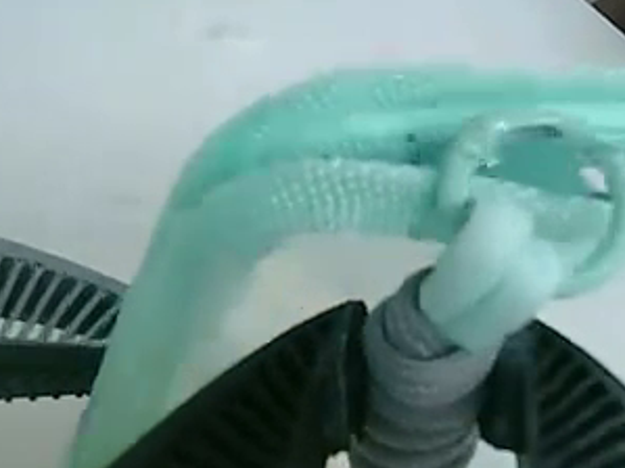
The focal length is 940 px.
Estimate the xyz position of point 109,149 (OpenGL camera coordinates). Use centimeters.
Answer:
(-7.9, 3.4, -38.6)

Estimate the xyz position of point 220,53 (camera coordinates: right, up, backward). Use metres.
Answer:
(-0.041, 0.081, -0.430)

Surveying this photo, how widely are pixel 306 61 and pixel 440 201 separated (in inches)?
13.19

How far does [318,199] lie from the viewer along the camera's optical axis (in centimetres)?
11.8

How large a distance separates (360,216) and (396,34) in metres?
0.362

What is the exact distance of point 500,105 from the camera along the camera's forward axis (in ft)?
0.380

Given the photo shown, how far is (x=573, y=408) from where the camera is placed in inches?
4.28

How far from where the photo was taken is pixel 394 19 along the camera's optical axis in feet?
1.544

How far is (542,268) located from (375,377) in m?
0.029

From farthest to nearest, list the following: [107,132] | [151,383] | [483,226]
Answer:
[107,132]
[151,383]
[483,226]

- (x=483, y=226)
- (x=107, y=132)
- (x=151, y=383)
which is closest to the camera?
(x=483, y=226)

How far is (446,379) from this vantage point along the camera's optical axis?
12.2 cm

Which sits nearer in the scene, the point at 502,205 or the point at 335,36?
the point at 502,205

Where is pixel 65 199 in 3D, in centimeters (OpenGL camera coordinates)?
(-9.0, 1.3, -36.9)

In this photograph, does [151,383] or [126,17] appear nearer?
[151,383]

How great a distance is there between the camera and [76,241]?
1.178 ft

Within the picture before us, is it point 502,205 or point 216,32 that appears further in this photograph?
point 216,32

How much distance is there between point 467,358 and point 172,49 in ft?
1.083

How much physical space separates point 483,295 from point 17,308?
0.358 feet

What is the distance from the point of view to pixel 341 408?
0.119 meters

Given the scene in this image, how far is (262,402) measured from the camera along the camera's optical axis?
0.114 meters

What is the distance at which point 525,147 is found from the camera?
0.116m

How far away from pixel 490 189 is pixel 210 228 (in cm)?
3.7
